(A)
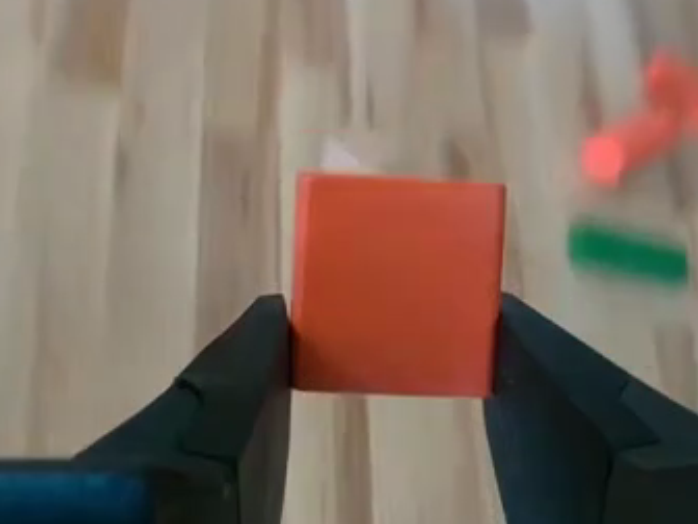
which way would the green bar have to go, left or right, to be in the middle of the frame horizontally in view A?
Left

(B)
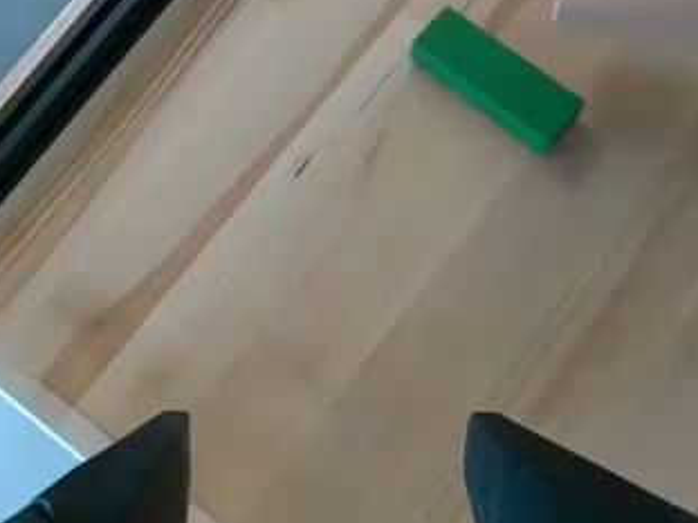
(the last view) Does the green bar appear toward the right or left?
Right

